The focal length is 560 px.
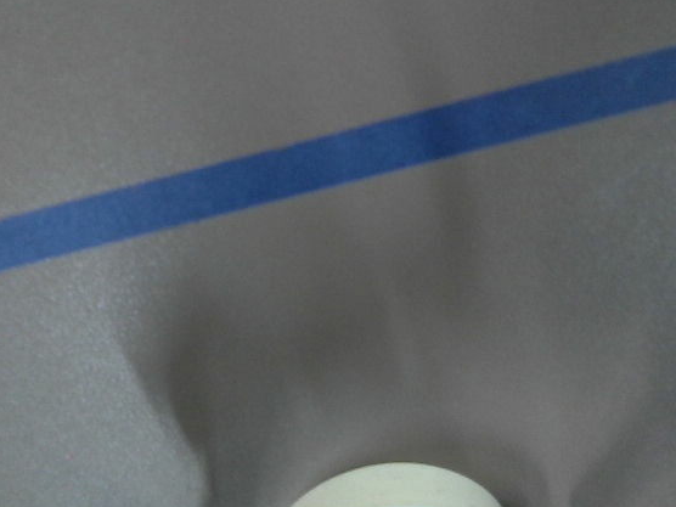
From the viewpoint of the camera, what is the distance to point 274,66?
0.378ft

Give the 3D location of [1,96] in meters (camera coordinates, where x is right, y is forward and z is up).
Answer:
(-0.069, 0.115, 0.032)

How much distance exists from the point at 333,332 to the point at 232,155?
0.165 ft

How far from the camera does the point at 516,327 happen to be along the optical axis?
14.3 centimetres

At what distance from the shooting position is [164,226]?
129 mm

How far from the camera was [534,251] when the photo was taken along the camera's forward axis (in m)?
0.14

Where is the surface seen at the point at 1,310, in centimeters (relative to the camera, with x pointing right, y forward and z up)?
(-8.0, 13.6, -1.4)

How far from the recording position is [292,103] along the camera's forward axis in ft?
0.39

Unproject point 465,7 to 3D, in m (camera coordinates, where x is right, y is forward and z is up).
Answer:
(0.026, 0.113, 0.050)

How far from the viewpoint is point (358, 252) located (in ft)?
0.44

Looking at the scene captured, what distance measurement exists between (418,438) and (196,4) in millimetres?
120

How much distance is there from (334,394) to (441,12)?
95 mm

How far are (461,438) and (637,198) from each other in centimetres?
7.7

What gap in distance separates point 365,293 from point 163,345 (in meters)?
0.05

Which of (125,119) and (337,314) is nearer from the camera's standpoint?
(125,119)

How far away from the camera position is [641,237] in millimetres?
135

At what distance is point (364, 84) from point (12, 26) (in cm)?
7.0

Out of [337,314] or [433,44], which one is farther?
[337,314]

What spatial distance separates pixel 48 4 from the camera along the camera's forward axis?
109 millimetres

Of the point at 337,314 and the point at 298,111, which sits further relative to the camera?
the point at 337,314

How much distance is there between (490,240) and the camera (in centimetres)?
13.4
